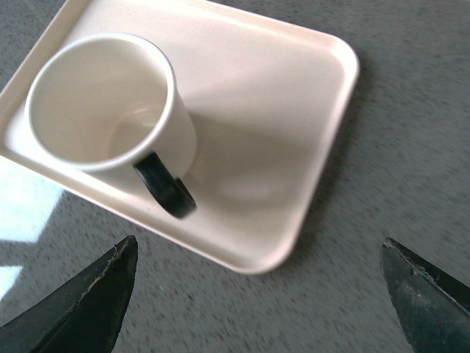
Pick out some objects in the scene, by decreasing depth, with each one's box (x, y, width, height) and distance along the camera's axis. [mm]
1. white tray: [0, 0, 358, 274], 264 mm
2. white mug: [26, 33, 171, 185], 247 mm

